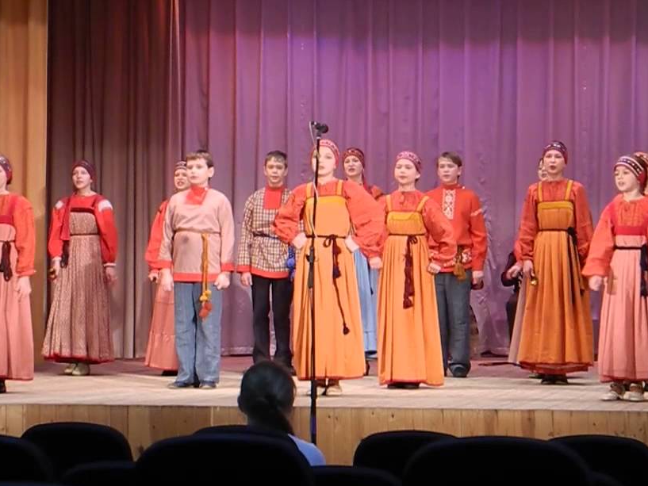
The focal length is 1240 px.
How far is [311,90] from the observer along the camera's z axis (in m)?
12.4

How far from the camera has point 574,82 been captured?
11777 millimetres

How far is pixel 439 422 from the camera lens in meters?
6.40

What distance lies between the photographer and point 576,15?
1173cm

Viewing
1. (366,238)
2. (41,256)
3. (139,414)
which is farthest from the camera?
(41,256)

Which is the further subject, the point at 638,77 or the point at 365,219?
the point at 638,77

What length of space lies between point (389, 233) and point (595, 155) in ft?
13.3

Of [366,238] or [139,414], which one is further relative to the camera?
[366,238]

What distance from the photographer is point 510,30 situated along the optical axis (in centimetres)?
1197

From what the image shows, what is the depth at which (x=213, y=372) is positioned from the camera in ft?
27.3

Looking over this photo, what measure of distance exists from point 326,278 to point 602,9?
5.17 meters

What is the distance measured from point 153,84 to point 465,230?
3.59m

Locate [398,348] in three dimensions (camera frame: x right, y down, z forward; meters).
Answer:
(0.49, 0.69, 8.12)

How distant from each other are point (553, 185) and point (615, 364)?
1875mm

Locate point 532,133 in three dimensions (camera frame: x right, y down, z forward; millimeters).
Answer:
(2026, -1064, 11944)

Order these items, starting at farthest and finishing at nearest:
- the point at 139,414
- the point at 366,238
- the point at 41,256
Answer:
1. the point at 41,256
2. the point at 366,238
3. the point at 139,414

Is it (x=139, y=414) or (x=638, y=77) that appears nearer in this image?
(x=139, y=414)

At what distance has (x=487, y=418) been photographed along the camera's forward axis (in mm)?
6314

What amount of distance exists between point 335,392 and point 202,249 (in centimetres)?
140

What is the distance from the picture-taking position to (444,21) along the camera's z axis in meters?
12.1

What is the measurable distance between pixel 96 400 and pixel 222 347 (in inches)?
199

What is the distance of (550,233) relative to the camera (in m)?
8.54

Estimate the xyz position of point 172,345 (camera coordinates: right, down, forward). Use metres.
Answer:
(-1.12, 0.76, 9.26)
